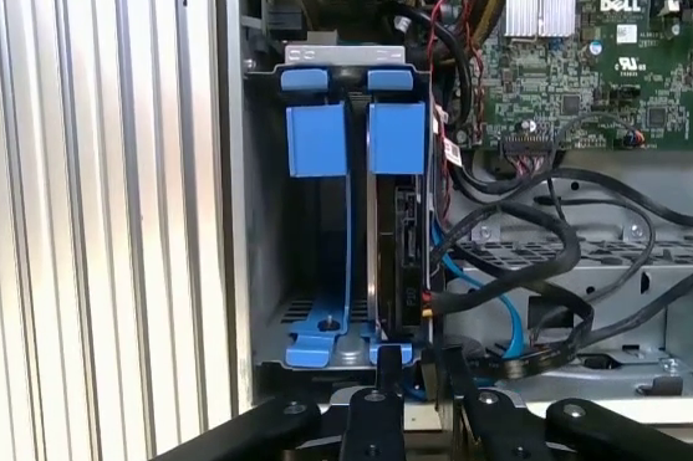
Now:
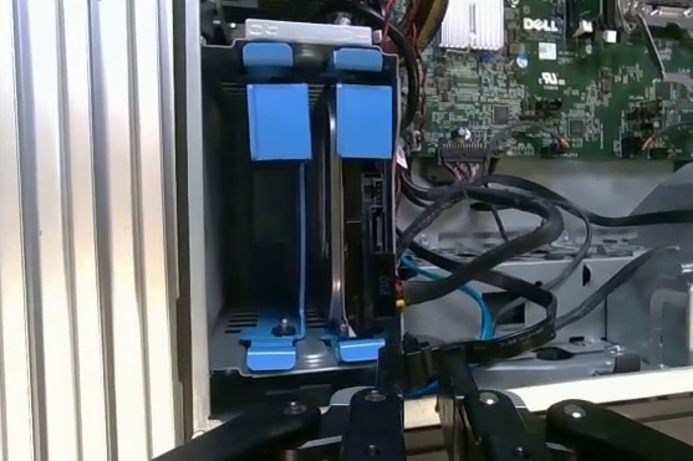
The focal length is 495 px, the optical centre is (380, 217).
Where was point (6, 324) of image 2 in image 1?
[115, 295]
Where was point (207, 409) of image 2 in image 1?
[250, 397]
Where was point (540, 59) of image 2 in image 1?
[618, 42]
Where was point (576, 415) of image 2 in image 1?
on the gripper
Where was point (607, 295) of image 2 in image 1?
[666, 306]
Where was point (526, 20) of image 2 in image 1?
[604, 1]
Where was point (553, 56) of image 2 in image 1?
[633, 39]
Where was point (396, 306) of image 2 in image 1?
[422, 316]
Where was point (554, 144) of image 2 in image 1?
[628, 136]
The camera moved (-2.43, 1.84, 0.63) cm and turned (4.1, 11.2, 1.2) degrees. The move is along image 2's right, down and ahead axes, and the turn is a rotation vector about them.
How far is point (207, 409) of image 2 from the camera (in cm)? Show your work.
In image 1: (250, 397)
Lens distortion: small
With the camera's turn undone = (250, 397) rotated by (-4.1, -11.2, -1.2) degrees = (138, 458)
Disparity in x = 138 − 207 = -69 px
Pixels from centre = 138 − 380 = -242 px
Depth = (focal length × move right − pixels from centre × move ahead) / disparity = (495 × (-2.43) − (-242) × 0.63) / (-69) = (-1202.85 − (-152.46)) / (-69) = -1050.39 / (-69) = 15.2 cm
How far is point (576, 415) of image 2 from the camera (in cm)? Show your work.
In image 1: it moves with the camera, so can't triangulate
Depth ≈ 10.3 cm
